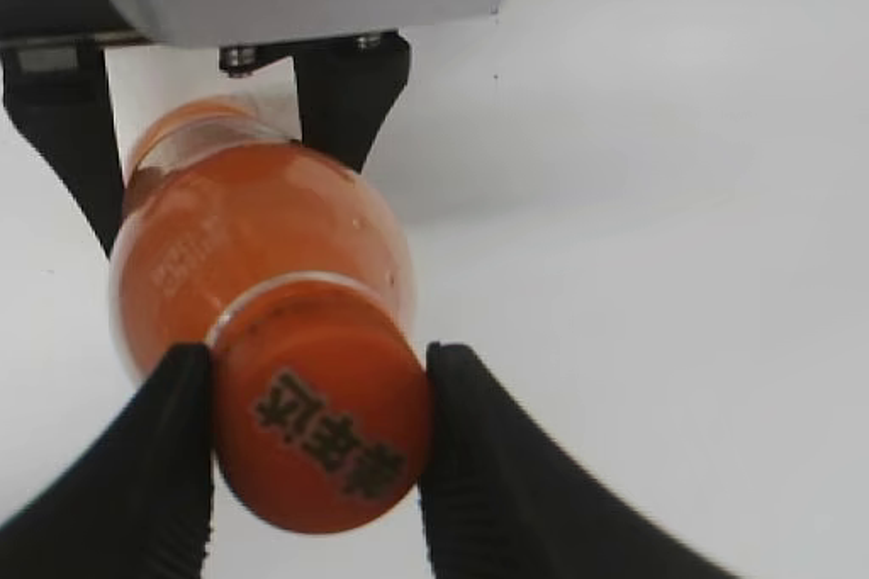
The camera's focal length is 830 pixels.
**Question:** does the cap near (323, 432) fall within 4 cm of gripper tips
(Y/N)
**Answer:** Y

